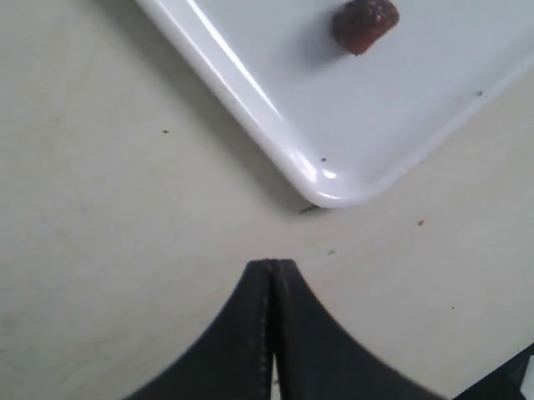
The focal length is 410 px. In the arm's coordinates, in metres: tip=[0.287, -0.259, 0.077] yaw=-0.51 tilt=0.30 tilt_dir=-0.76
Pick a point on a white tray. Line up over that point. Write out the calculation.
White tray: at (344, 122)
Where the gripper would land: (217, 177)
Gap right in the picture ≈ 0.063 m
Gap up in the picture ≈ 0.021 m
Picture right, in the arm's axes = (cos(yaw), sin(yaw)) = (cos(-0.51), sin(-0.51)) = (0.873, -0.488)
Picture up, in the arm's axes = (-sin(yaw), cos(yaw)) = (0.488, 0.873)
Move = gap right × picture right + gap up × picture up = 0.063 × (0.873, -0.488) + 0.021 × (0.488, 0.873) = (0.065, -0.012) m
Goal = tip + move = (0.287, -0.259) + (0.065, -0.012) = (0.352, -0.271) m
Distance to move = √(0.065² + (-0.012)²) = 0.066 m
Lined up before the move (within 0.02 m)? 0.066 ≥ 0.02, so no
